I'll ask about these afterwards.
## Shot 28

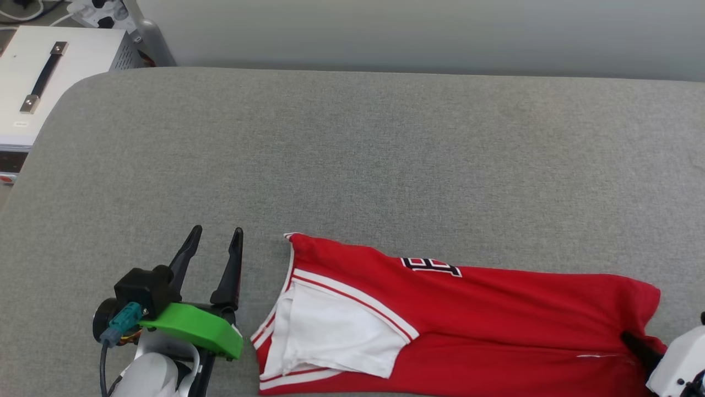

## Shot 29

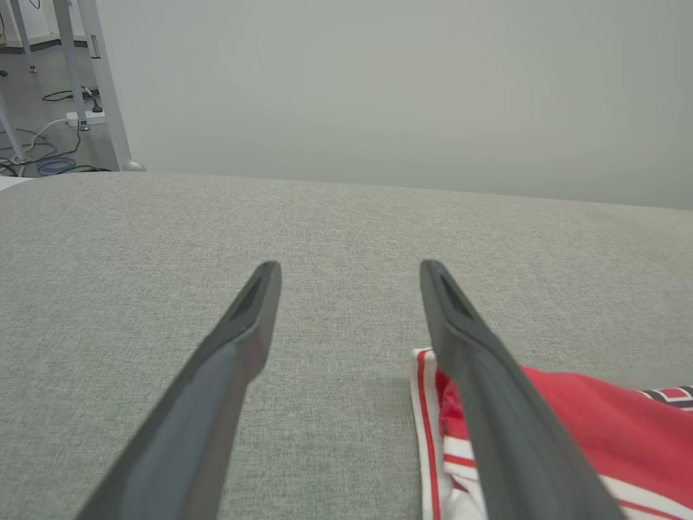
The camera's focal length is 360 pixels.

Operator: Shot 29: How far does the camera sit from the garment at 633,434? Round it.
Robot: 8 inches
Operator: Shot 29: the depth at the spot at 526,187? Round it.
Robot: 27 inches
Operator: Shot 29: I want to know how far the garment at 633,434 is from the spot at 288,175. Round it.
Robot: 24 inches
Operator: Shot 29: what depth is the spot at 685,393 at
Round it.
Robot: 9 inches
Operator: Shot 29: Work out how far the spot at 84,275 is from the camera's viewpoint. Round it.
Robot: 10 inches
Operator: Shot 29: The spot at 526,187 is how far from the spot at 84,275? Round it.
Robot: 28 inches
